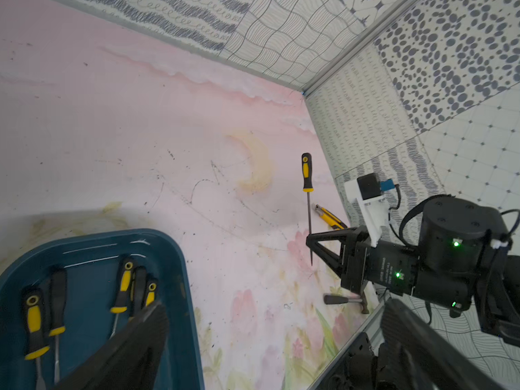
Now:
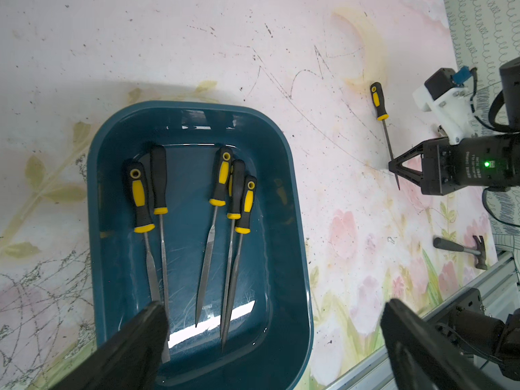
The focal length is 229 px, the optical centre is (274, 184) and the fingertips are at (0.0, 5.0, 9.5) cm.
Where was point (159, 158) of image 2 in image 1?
[60, 281]
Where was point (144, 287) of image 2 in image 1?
out of view
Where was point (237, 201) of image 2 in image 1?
[138, 305]
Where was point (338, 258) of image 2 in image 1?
[240, 334]
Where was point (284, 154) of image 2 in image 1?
[179, 260]
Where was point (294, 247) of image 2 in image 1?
[189, 336]
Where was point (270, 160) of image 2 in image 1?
[168, 264]
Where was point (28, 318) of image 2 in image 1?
out of view
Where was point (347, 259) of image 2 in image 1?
[248, 334]
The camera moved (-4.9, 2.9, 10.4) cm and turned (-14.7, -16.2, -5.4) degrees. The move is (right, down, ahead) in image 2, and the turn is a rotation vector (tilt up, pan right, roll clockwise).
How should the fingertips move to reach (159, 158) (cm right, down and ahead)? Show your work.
Match in image 1: (60, 281)
Lens distortion: small, but non-square pixels can throw off triangulation
Depth by eye ≈ 21.9 cm
Right of the camera ≈ -11.0 cm
Down from the camera ≈ -2.3 cm
Offset = (right, down, depth) - fingertips = (-11.0, -2.3, 21.9) - (0.0, 5.0, 9.5) = (-11.0, -7.3, 12.4) cm
Between the fingers? no
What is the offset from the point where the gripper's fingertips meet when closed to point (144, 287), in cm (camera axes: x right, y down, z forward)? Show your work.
Match in image 1: out of view, so can't triangulate
Depth by eye ≈ 21.4 cm
Right of the camera ≈ -12.1 cm
Down from the camera ≈ 9.0 cm
Offset = (right, down, depth) - fingertips = (-12.1, 9.0, 21.4) - (0.0, 5.0, 9.5) = (-12.1, 4.0, 11.9) cm
Between the fingers? no
